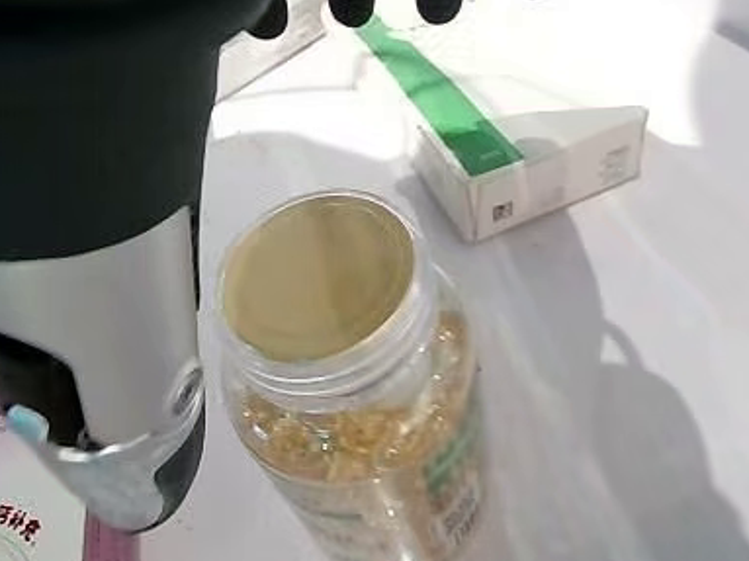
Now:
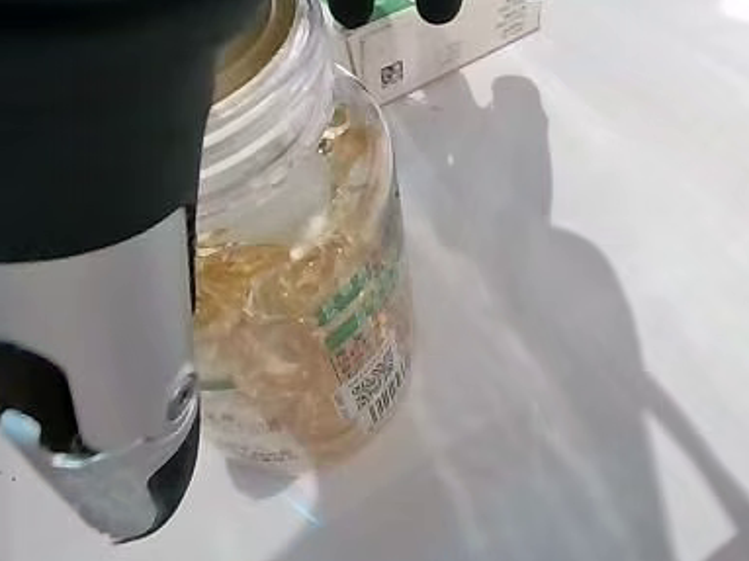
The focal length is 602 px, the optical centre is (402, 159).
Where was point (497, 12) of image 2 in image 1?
[600, 162]
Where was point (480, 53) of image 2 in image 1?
[581, 196]
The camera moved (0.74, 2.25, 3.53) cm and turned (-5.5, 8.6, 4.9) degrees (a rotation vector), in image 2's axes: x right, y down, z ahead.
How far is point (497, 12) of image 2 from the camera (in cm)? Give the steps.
Same point in image 1: (600, 162)
Lens distortion: small
Without the rotation = (600, 162) rotated by (5.5, -8.6, -4.9) degrees = (502, 92)
Disparity in y = 92 − 12 = 80 px
Pixels from centre = 92 − 159 = -67 px
Depth = (focal length × move down − pixels from centre × move ahead) / disparity = (602 × 2.25 − (-67) × 3.53) / 80 = (1354.5 − (-236.51)) / 80 = 1591.01 / 80 = 19.9 cm
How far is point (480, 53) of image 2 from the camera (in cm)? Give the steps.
Same point in image 1: (581, 196)
Lens distortion: small
Without the rotation = (581, 196) rotated by (5.5, -8.6, -4.9) degrees = (486, 127)
Disparity in y = 127 − 53 = 74 px
Pixels from centre = 127 − 159 = -32 px
Depth = (focal length × move down − pixels from centre × move ahead) / disparity = (602 × 2.25 − (-32) × 3.53) / 74 = (1354.5 − (-112.96)) / 74 = 1467.46 / 74 = 19.8 cm
